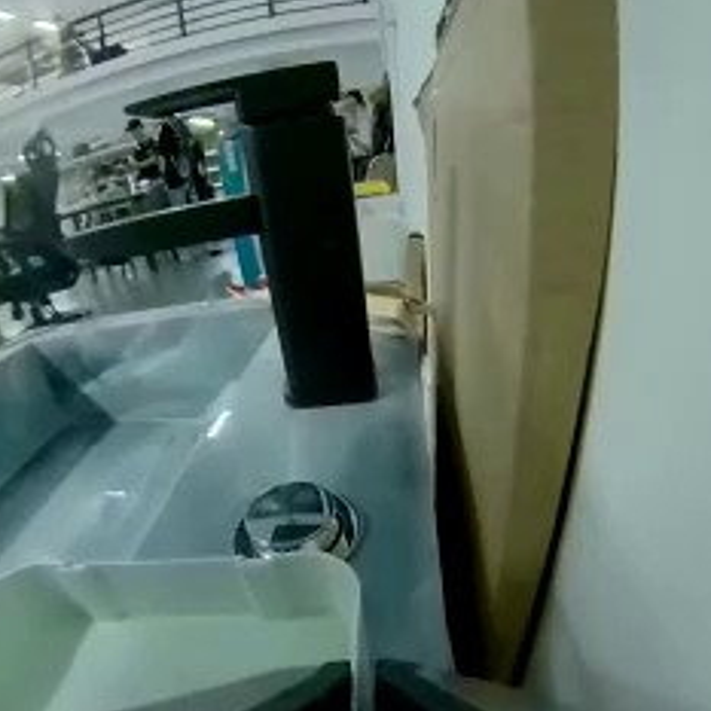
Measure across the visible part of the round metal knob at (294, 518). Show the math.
Physical span: about 5.0 cm
Edge pixels: (243, 517), (365, 521)
Apparent span = sqrt((365 - 243)^2 + (521 - 517)^2) = 122 px
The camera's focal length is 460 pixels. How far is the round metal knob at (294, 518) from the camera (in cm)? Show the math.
Depth = focal length * physical span / apparent span = 460 * 5.0 / 122 = 18.9 cm
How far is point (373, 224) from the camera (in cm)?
116.5
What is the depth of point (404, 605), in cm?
14.5
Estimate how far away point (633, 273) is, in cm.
7.9
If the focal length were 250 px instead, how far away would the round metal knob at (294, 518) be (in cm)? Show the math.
Depth = focal length * physical span / apparent span = 250 * 5.0 / 122 = 10.2 cm
